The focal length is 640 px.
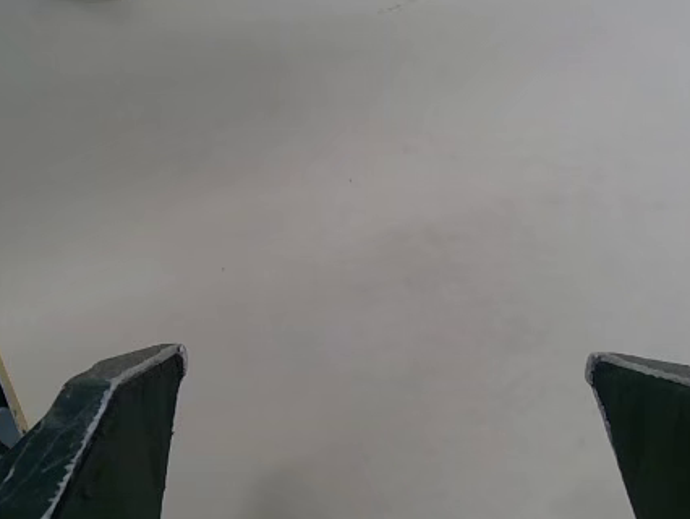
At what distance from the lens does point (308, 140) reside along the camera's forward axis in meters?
0.205

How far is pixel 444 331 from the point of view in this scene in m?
0.168

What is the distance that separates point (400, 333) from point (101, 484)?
108 mm

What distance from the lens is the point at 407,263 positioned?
0.181 m

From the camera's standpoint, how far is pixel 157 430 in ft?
0.291

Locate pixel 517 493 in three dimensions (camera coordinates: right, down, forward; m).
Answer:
(0.039, 0.053, 0.140)

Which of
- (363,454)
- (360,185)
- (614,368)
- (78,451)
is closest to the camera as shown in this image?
(78,451)

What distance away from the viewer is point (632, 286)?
185 millimetres

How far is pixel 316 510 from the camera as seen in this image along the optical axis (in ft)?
0.444

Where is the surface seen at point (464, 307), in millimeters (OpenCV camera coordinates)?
(33, 13, 174)

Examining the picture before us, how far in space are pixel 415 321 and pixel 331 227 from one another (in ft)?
0.124

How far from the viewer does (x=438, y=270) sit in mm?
181

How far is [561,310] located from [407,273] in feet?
0.146

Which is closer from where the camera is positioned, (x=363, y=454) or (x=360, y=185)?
(x=363, y=454)

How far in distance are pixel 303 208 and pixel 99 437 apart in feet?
0.413

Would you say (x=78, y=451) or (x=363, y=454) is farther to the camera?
(x=363, y=454)

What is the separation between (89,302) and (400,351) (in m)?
0.081

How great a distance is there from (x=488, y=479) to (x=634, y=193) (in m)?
0.116

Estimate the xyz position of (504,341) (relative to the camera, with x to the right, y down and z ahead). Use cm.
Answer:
(4.3, 2.2, 16.9)

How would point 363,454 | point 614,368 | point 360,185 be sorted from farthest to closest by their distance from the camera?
point 360,185
point 363,454
point 614,368

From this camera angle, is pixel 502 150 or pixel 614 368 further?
pixel 502 150

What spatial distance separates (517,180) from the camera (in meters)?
0.206

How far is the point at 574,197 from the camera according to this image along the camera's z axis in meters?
0.204
